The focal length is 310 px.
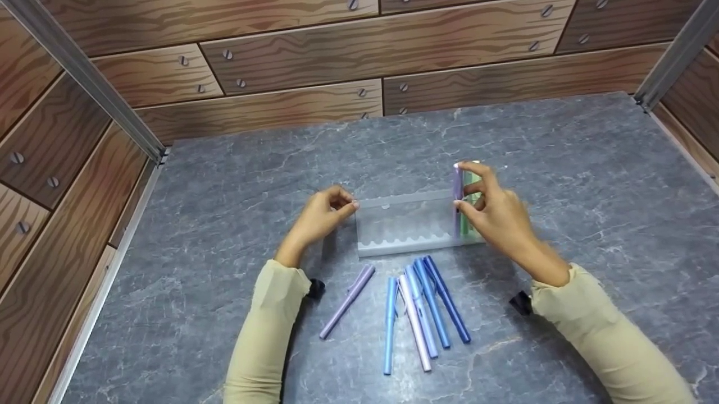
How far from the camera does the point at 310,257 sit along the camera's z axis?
55.3cm

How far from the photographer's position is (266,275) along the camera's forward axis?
434mm

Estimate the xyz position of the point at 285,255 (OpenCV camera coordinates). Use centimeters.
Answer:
(-9.2, 8.9, 45.1)

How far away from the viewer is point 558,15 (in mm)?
568

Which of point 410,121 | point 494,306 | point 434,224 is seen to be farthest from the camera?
point 410,121

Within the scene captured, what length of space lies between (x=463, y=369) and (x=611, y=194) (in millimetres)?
421

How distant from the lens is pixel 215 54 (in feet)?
2.010

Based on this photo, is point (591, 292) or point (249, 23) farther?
point (249, 23)

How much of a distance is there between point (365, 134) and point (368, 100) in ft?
0.258

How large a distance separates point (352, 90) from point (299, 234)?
385 mm

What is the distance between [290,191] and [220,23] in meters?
0.340

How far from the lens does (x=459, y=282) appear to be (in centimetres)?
49.4

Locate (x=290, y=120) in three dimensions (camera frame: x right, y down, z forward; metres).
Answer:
(-0.144, -0.188, 0.761)

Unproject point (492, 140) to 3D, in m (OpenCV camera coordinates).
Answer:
(0.311, -0.119, 0.659)

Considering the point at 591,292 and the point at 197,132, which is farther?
the point at 197,132

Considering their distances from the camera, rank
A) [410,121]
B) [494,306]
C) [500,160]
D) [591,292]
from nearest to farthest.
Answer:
1. [591,292]
2. [494,306]
3. [500,160]
4. [410,121]

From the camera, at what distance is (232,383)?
0.391 m

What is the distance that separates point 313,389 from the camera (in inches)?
17.19

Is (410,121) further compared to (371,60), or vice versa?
(410,121)

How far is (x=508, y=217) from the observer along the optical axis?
38.4 centimetres

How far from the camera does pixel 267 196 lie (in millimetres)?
648

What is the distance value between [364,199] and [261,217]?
0.212 meters

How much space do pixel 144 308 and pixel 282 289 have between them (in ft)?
0.985
